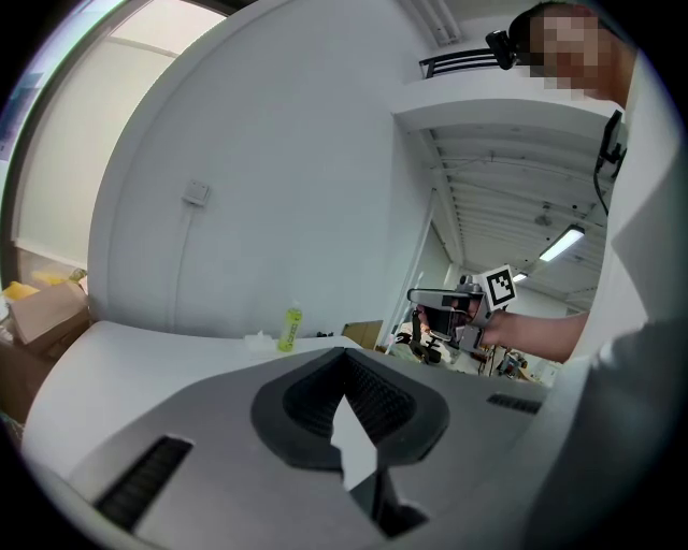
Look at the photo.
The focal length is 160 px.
Measured from the camera, the spot at 406,174 sits behind the spot at 285,218 by 57.8 centimetres.
Looking through the camera, the spot at 385,157 is about 100.2 centimetres away.
The distance between the lens and the spot at 319,178 is 72.5 centimetres.
From the viewpoint of this photo, the spot at 258,198 is 56.7 centimetres away.
The distance of the spot at 258,198 from the spot at 319,178 is about 31.8 centimetres.
Checking the spot at 395,297 against the spot at 382,234, the farther from the camera turns out to be the spot at 395,297.
Measured point to point, the spot at 406,174 and the spot at 382,234 are 63.2 centimetres apart.
